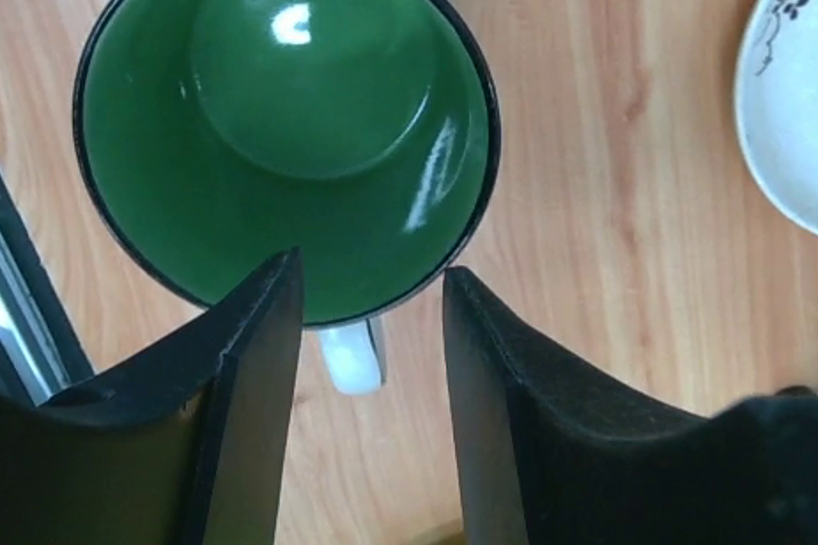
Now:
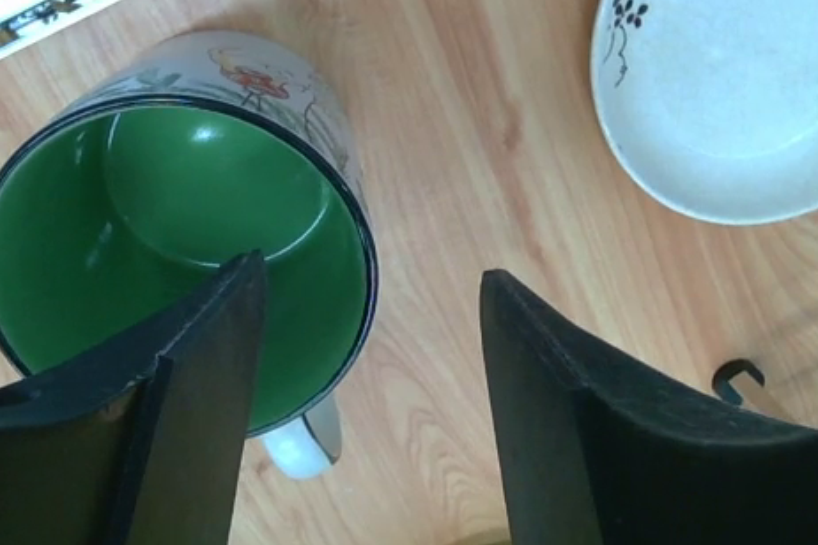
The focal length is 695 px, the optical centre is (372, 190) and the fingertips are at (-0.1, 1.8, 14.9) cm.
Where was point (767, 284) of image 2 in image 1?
out of view
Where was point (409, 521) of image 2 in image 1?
[432, 485]
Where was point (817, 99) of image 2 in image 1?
out of view
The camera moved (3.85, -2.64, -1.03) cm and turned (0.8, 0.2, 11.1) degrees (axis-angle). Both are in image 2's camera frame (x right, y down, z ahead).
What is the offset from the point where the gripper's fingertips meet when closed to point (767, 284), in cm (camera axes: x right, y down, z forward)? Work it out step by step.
Match in image 1: out of view, so can't triangulate
Depth ≈ 32.2 cm
Right of the camera ≈ 18.6 cm
Down from the camera ≈ 4.4 cm
Offset = (right, down, depth) − fingertips = (18.6, 4.4, 32.2) − (-0.1, 1.8, 14.9) = (18.7, 2.6, 17.3) cm
Would the fingertips close on that exact spot? no
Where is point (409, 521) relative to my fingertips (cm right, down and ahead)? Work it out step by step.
Match in image 1: (432, 485)
Lens distortion: small
With the camera's turn undone = (432, 485) rotated by (-0.8, -0.2, -11.1) degrees = (487, 479)
Parallax in x = 487 − 409 = 78 px
Pixels from centre = 487 − 372 = 115 px
Depth = (focal length × move right − pixels from centre × move ahead) ÷ parallax = (695 × 3.85 − 115 × (-1.03)) ÷ 78 = (2675.75 − (-118.45)) ÷ 78 = 2794.2 ÷ 78 = 35.8 cm
Right of the camera ≈ 2.0 cm
Down from the camera ≈ 17.3 cm
Offset = (right, down, depth) − fingertips = (2.0, 17.3, 35.8) − (-0.1, 1.8, 14.9) = (2.1, 15.5, 20.9) cm
Would the fingertips close on that exact spot? no
